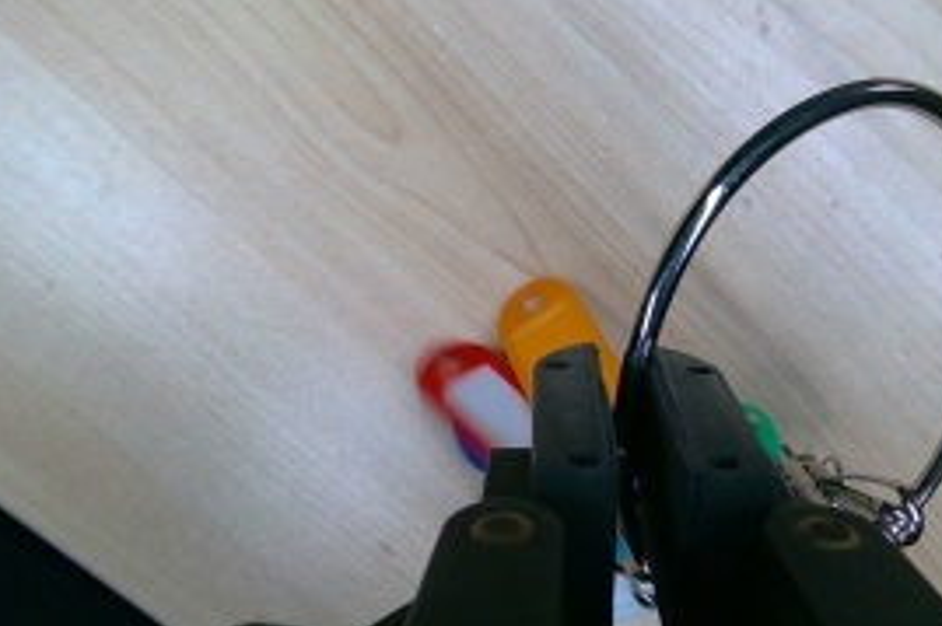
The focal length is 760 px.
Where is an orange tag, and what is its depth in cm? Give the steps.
Location: (548, 323)
Edge pixels: (514, 368), (596, 328)
Size in pixels = √((596 − 514)² + (368 − 328)²) = 91 px
Actual size ≈ 2.2 cm
Depth = focal length × actual size / size in pixels = 760 × 2.2 / 91 = 18.4 cm
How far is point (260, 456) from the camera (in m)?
0.193
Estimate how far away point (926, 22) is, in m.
0.187
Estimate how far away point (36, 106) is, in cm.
17.6
